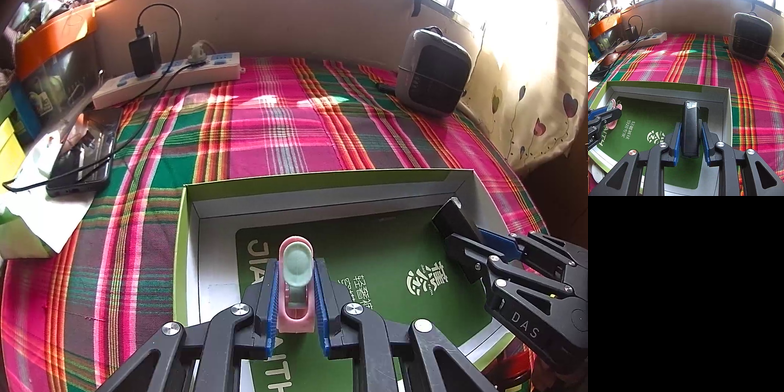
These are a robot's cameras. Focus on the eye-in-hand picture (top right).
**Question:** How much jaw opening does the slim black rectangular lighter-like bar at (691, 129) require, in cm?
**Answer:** 2.3 cm

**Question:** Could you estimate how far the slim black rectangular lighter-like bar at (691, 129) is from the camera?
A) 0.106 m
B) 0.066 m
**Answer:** A

